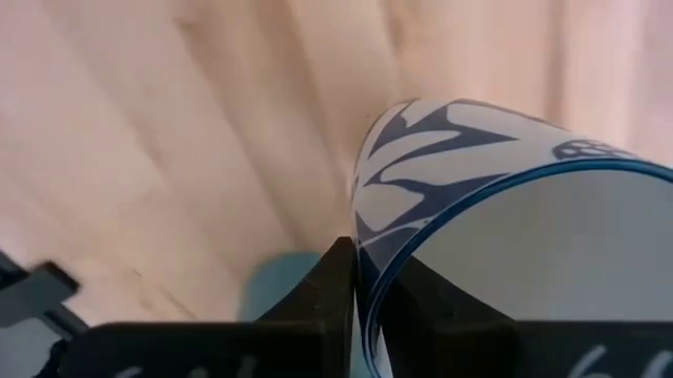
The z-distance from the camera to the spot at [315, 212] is 21.0 centimeters.
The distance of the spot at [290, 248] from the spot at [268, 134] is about 7.8 centimeters.
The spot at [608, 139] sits 22.2 centimeters from the camera.
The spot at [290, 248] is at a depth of 22.0 centimeters.
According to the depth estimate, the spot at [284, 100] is 17.5 centimeters from the camera.
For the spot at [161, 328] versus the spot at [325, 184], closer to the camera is the spot at [161, 328].
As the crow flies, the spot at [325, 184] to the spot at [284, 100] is 5.5 centimeters.
